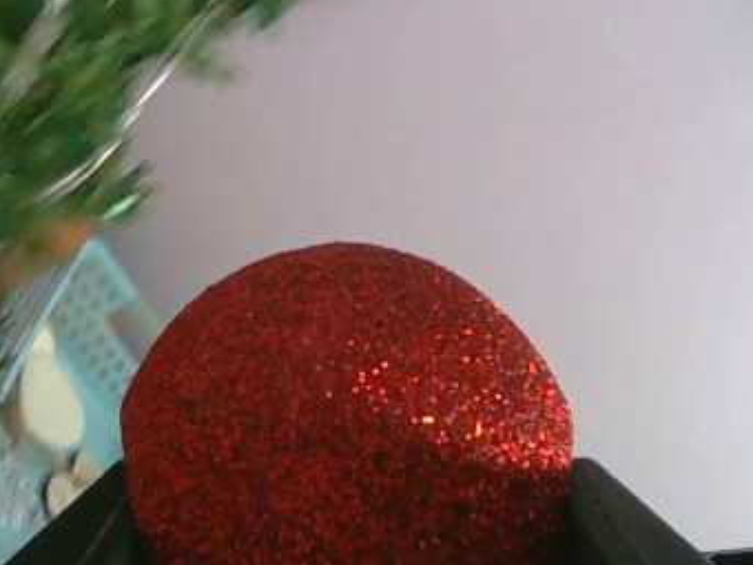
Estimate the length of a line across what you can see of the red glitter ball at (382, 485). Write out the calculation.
Real size ≈ 4.2 cm
Opposite edges: (129, 485), (568, 485)
Size in the image = 568 - 129 = 439 px
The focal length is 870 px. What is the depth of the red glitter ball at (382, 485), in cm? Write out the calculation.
Depth = focal length · real size / size in the image = 870 · 4.2 / 439 = 8.3 cm
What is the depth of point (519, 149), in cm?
83.0
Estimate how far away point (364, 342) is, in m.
0.084
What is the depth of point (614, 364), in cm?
76.7
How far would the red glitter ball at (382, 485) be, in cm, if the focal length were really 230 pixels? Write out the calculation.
Depth = focal length · real size / size in the image = 230 · 4.2 / 439 = 2.2 cm
